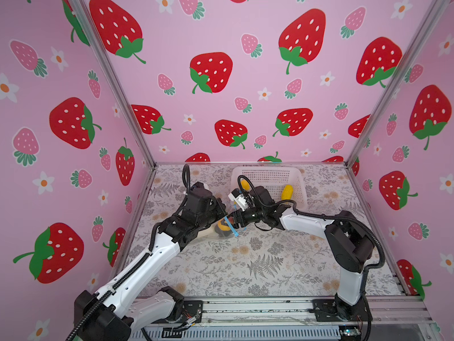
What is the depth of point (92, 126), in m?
0.78
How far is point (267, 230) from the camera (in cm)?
79.3
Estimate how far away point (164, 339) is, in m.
0.72
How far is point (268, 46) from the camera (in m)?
0.81
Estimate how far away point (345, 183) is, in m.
1.16
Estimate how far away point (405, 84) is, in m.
0.86
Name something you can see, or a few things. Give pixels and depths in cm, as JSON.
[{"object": "aluminium rail base", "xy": [389, 318], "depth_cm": 74.0}]
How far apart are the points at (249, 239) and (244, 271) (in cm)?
14.2
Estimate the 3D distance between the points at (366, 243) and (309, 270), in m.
0.39
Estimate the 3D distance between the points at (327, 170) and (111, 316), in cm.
116.6
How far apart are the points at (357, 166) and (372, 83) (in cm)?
46.2
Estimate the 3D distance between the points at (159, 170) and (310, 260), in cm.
93.3
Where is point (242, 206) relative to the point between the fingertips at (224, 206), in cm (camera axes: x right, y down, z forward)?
6.8, 0.2, 2.0
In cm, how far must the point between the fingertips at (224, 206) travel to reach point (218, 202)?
11.2
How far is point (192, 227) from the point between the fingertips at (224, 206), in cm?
24.7
